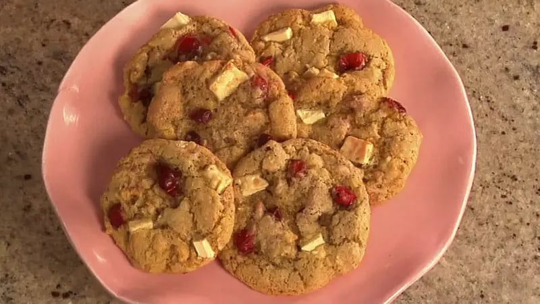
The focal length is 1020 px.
What's the camera's distance to the red cranberry piece located at x=169, y=179? Round it.

50 centimetres

What's the camera's distance to the cookie located at x=295, y=218? Round it.

50 centimetres

What's the camera's distance to the spot at pixel x=11, y=70? Round it.

58 centimetres

What's the camera's distance to the white chocolate chunk located at x=227, y=81? Round it.

51 centimetres

What's the camera's distance to the spot at pixel x=486, y=239? Round it.

56 centimetres

